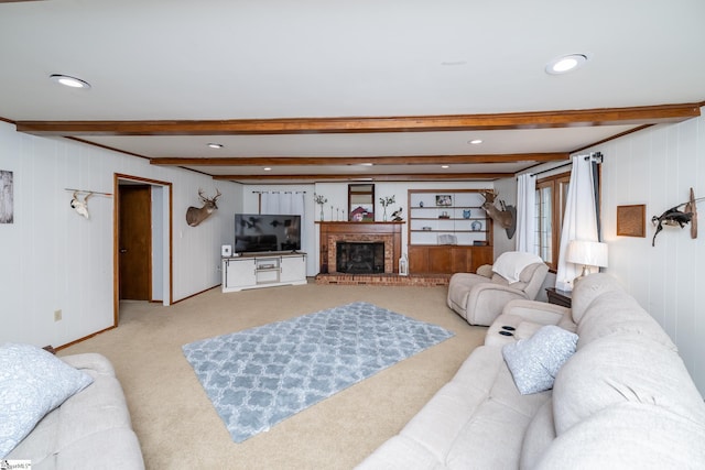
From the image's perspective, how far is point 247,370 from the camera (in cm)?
259

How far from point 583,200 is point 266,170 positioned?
16.1 ft

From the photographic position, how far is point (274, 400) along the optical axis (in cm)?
217

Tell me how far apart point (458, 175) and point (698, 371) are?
4.24 metres

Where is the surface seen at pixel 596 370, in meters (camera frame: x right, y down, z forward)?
(0.81, 0.45, 0.95)

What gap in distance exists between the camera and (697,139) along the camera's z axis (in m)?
2.24

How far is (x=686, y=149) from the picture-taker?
2.34 m

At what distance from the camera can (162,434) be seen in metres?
1.83

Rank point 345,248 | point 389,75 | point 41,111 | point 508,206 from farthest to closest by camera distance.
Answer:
point 345,248, point 508,206, point 41,111, point 389,75

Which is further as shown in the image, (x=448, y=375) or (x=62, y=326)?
(x=62, y=326)

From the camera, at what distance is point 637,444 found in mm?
619

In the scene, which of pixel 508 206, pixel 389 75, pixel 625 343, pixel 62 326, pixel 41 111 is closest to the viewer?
pixel 625 343

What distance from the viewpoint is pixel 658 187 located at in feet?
8.51

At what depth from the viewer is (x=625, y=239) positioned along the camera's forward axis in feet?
9.82

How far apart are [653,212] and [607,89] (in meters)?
1.47

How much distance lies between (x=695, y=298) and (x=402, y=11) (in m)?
3.07

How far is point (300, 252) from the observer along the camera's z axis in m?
6.55

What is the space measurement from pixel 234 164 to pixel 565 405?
452 cm

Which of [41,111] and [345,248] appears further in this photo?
[345,248]

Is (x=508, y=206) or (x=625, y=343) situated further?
(x=508, y=206)

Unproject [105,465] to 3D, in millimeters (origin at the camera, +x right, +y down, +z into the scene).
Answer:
(-905, 842, 1042)

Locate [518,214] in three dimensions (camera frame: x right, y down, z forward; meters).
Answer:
(2.92, -0.37, 5.01)

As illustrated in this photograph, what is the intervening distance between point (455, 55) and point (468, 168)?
3.96 m
